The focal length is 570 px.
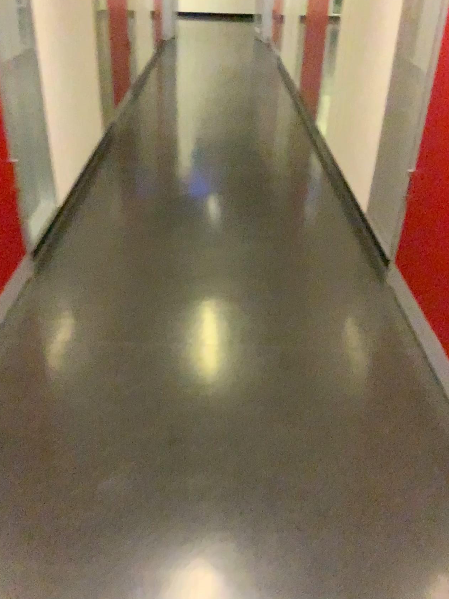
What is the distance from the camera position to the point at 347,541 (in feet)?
4.44

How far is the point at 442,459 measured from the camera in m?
1.59

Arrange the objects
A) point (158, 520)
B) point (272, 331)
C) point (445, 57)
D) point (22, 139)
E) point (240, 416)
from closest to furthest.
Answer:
point (158, 520), point (240, 416), point (445, 57), point (272, 331), point (22, 139)

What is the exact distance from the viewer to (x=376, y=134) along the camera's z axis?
260 centimetres

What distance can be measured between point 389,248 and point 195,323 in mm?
888

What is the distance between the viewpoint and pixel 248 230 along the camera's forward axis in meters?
2.85

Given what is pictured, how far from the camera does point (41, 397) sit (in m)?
1.74

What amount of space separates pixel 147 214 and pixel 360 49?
54.4 inches

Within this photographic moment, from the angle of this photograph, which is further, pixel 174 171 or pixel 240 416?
pixel 174 171

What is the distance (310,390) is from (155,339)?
575 mm

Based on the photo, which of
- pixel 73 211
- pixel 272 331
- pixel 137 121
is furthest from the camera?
pixel 137 121

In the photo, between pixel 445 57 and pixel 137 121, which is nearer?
pixel 445 57

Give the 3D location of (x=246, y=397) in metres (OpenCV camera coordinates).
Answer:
(0.07, 0.31, 1.77)

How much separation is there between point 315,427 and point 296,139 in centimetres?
289

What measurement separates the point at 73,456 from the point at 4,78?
1.70 m

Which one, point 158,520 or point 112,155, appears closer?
point 158,520

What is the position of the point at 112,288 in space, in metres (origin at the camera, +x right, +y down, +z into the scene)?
(-0.45, -0.04, 2.31)

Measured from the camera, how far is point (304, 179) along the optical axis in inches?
137

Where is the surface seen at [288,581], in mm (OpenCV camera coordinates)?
(141, 621, 1261)

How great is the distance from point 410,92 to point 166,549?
1831 millimetres

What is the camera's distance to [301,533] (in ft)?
4.48

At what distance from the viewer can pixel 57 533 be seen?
4.41 feet

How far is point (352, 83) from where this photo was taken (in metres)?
3.07
